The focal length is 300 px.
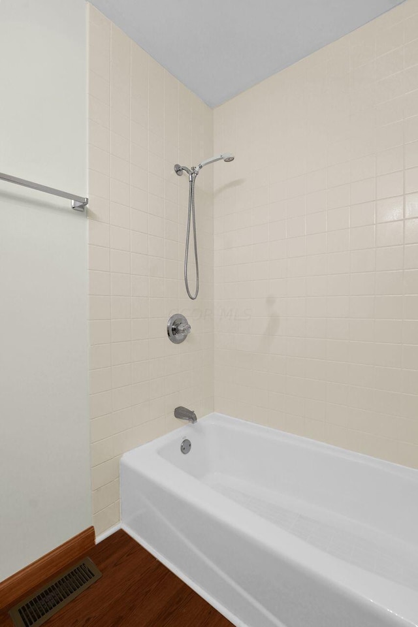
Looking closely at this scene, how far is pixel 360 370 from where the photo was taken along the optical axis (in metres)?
1.52

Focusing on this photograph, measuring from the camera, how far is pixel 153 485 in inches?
52.4

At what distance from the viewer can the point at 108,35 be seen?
1460 millimetres

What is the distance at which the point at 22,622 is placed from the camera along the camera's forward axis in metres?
1.07

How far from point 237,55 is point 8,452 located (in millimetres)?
2205

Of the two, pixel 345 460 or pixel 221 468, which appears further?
pixel 221 468

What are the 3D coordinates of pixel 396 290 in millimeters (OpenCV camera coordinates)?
(878, -105, 1415)

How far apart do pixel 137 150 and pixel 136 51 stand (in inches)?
20.4

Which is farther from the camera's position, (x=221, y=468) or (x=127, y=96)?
(x=221, y=468)

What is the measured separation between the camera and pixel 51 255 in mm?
1273

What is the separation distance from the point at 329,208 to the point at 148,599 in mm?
1921

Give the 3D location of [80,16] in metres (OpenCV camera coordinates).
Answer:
(-0.58, -1.34, 1.36)

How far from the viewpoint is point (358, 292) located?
152 centimetres

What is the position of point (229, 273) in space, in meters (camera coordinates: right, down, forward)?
(0.14, -0.27, 2.04)

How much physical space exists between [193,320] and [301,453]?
0.99m

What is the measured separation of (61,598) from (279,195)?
84.0 inches

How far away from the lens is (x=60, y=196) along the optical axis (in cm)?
124

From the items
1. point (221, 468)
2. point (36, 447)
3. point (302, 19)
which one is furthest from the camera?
point (221, 468)

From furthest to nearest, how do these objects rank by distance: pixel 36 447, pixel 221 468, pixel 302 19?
1. pixel 221 468
2. pixel 302 19
3. pixel 36 447

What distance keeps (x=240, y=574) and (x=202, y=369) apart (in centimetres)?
114

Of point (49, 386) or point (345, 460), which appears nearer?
point (49, 386)

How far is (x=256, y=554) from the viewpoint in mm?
977

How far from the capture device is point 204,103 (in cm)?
204
